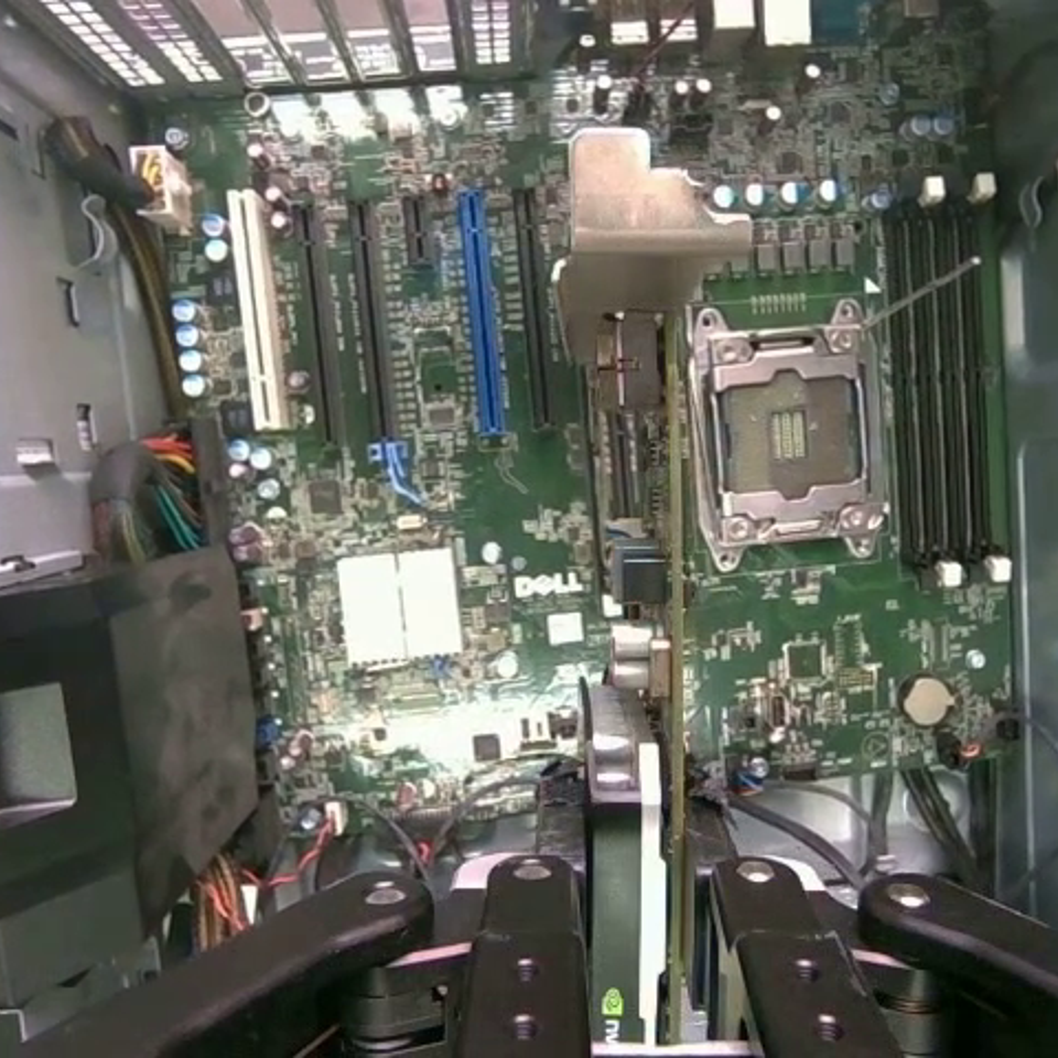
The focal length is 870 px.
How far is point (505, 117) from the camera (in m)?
0.326
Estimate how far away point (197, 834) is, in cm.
26.3
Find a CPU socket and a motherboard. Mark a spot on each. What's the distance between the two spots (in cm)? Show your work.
CPU socket: at (787, 406), depth ≈ 34.2 cm
Motherboard: at (452, 505), depth ≈ 33.8 cm
Offset in the image plane ≈ 13.7 cm
Depth offset = 34.2 − 33.8 = 0.4 cm
Total distance = √(offset in the image plane² + depth offset²) = √(13.7² + 0.4²) = 13.7 cm
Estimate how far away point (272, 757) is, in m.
0.339
